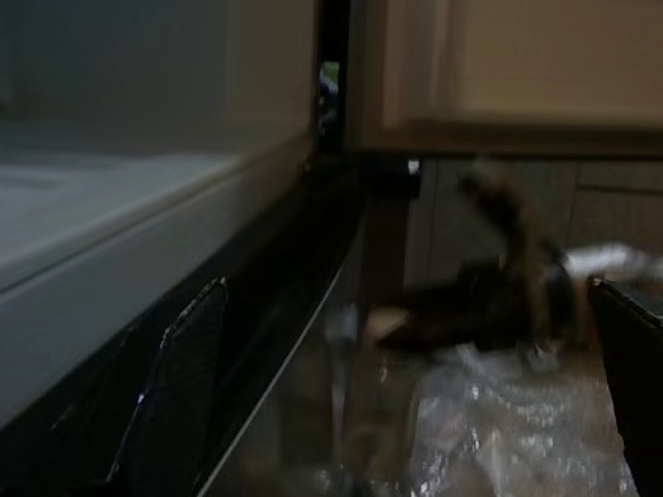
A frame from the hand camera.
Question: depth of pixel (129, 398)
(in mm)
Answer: 75

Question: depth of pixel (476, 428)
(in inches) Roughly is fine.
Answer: 35

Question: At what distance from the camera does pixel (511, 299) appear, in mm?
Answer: 393

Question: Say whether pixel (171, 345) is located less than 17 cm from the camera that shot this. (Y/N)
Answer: Y

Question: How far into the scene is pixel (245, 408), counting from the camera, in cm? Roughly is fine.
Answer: 21

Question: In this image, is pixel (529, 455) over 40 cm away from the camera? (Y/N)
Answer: Y

